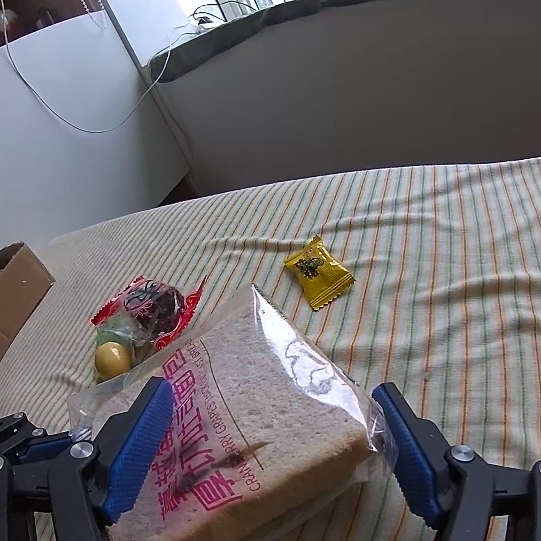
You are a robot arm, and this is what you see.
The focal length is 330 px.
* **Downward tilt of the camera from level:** 39 deg
